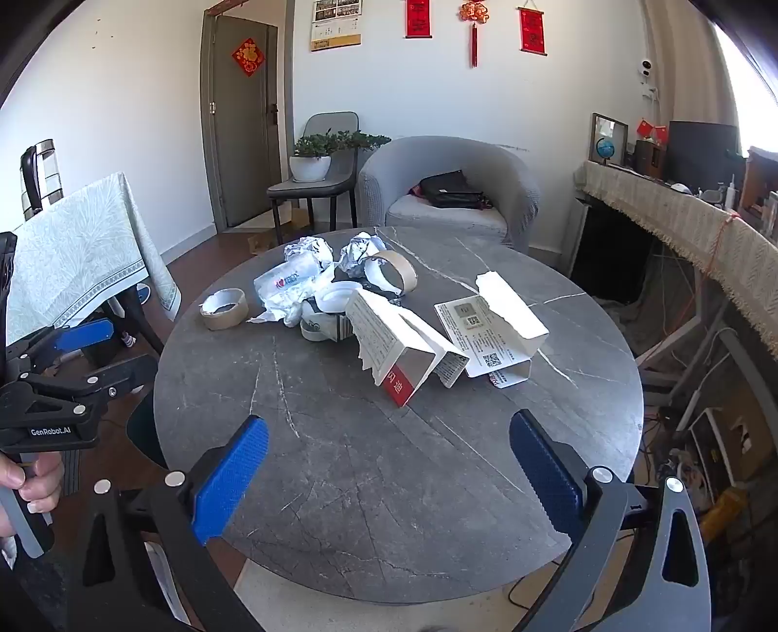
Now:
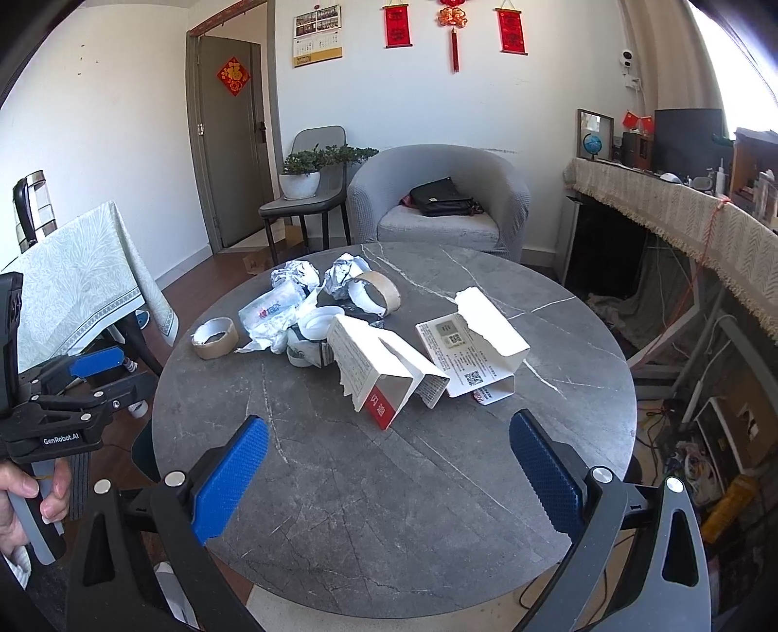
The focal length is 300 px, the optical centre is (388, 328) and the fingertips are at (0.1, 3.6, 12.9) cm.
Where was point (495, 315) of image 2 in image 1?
[515, 299]
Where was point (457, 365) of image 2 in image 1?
[476, 346]
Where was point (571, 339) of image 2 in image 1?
[581, 331]
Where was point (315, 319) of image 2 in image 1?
[332, 293]
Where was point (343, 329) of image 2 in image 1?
[364, 302]
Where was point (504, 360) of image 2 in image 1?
[523, 344]
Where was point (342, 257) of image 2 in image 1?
[359, 235]
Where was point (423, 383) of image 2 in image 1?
[443, 361]
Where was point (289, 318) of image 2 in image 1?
[305, 290]
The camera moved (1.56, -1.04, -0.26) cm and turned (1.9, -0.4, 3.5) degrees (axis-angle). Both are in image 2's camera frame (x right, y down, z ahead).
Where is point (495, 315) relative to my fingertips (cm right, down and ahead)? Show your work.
Same point in image 1: (515, 299)
Lens distortion: too large to triangulate
Depth ~ 20.6 cm
Right of the camera ~ 7.7 cm
Down from the camera ~ -0.9 cm
Offset = (right, down, depth) - fingertips = (7.7, -0.9, 20.6) - (0.1, 3.6, 12.9) = (7.6, -4.5, 7.7) cm
Between the fingers? no
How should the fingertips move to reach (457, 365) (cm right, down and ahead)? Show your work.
Same point in image 1: (476, 346)
Lens distortion: small
Without the rotation = (476, 346) rotated by (-1.9, 0.4, -3.5) degrees = (480, 351)
Parallax in x = 480 - 457 = 23 px
Pixels from centre = 480 - 388 = 92 px
Depth = (focal length * move right - pixels from centre * move ahead) / parallax = (300 * 1.56 - 92 * (-0.26)) / 23 = (468 - (-23.92)) / 23 = 491.92 / 23 = 21.4 cm
Right of the camera ~ 5.1 cm
Down from the camera ~ 2.7 cm
Offset = (right, down, depth) - fingertips = (5.1, 2.7, 21.4) - (0.1, 3.6, 12.9) = (5.0, -0.9, 8.5) cm
Between the fingers? no
